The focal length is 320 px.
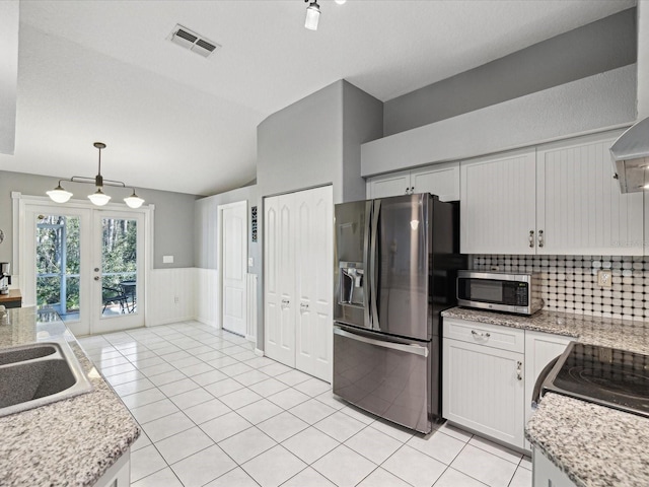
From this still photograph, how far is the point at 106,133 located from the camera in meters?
3.92

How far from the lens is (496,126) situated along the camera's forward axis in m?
2.40

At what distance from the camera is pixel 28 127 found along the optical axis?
3.63 m

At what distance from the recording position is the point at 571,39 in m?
2.47

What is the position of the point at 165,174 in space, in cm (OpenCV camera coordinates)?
(-257, -113, 525)

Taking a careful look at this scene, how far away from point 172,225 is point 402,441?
5.37m

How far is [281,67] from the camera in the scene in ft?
9.60

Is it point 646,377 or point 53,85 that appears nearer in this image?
point 646,377

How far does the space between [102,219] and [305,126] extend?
13.1 feet

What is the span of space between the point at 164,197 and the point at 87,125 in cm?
233

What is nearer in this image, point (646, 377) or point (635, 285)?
point (646, 377)

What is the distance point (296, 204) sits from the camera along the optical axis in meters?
3.60

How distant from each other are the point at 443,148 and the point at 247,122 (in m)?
2.54

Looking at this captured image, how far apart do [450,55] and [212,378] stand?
3.86 meters

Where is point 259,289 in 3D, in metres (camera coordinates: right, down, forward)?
(-0.82, 0.58, 4.07)

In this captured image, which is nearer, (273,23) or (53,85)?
(273,23)

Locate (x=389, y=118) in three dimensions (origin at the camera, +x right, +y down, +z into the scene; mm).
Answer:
(719, -1377, 3561)

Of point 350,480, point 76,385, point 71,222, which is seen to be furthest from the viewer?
point 71,222

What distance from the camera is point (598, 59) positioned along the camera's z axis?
2361 mm

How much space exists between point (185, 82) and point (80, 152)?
2.15 metres

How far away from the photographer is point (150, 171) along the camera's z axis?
512 cm

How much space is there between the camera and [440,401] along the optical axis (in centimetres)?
249

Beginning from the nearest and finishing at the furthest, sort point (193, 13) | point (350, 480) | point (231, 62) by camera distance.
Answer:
point (350, 480) < point (193, 13) < point (231, 62)
